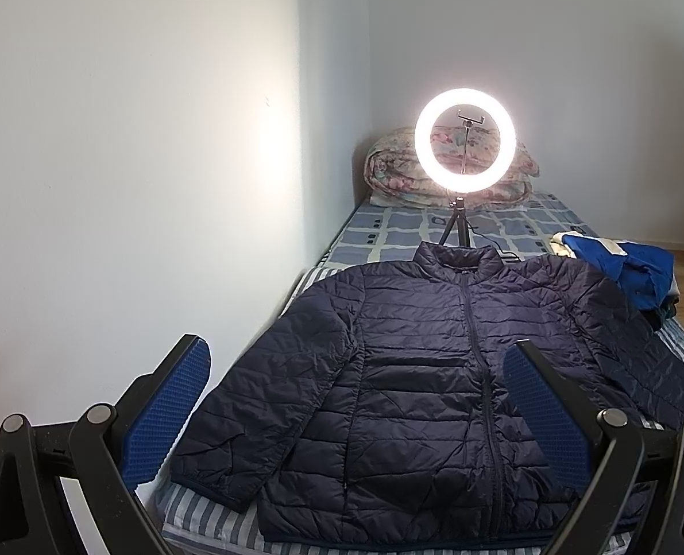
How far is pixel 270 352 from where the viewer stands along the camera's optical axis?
634 millimetres

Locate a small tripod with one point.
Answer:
[462, 226]

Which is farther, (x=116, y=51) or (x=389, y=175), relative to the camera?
(x=389, y=175)

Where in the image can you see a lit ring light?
(465, 142)

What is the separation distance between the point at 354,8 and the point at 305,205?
95.4cm

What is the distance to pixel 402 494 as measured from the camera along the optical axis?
376mm

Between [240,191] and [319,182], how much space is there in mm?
452

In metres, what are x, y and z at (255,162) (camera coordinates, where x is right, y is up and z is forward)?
(-0.165, 0.214, 0.629)

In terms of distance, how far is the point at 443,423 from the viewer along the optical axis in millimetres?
477

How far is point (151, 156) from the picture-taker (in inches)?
14.36

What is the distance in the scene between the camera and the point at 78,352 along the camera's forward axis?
28.4 centimetres

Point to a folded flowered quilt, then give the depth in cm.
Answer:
[398,165], 137.9 cm

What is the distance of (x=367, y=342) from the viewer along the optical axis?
2.117ft

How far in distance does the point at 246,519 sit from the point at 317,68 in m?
1.035

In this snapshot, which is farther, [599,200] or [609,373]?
[599,200]

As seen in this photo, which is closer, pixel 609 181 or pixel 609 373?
pixel 609 373

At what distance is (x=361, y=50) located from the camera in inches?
52.81

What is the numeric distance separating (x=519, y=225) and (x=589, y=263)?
1.899 ft

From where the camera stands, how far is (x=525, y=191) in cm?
131.3

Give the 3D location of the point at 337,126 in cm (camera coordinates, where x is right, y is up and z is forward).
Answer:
(-1.8, 51.4, 112.7)
